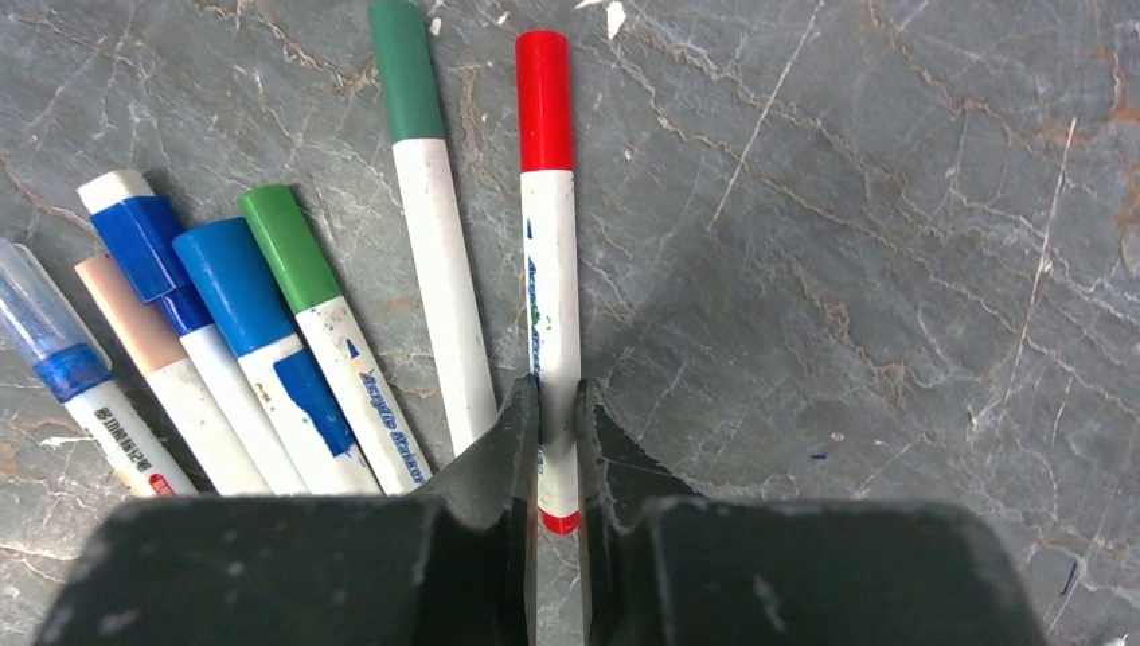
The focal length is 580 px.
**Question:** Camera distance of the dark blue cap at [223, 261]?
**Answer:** About 0.134 metres

